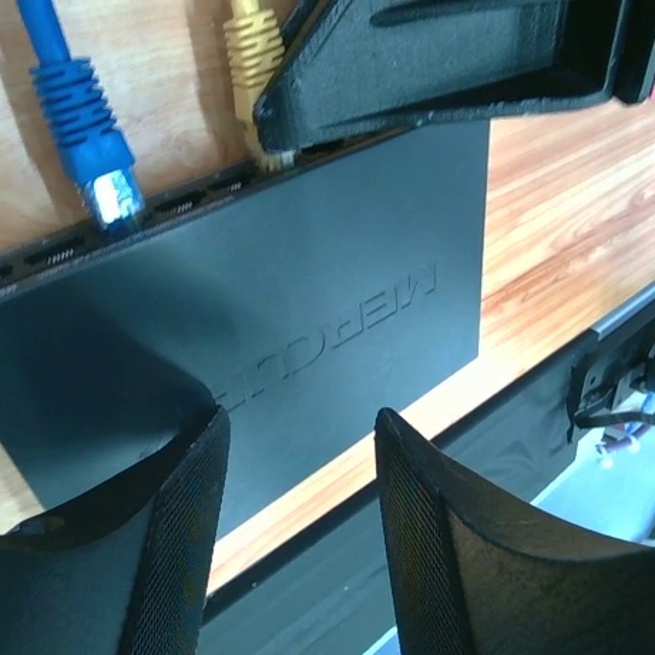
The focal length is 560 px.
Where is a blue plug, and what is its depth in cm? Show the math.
Pixel: (96, 155)
Edge pixels: (48, 124), (104, 99)
Size in the image = √((104 − 48)² + (124 − 99)²) = 61 px
True size ≈ 1.2 cm
Depth = focal length × true size / size in the image = 560 × 1.2 / 61 = 11.0 cm
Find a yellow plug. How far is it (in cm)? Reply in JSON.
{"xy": [254, 32], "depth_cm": 12.6}
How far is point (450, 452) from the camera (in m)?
0.29
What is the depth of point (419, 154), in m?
0.16
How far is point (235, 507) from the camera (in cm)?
16.8
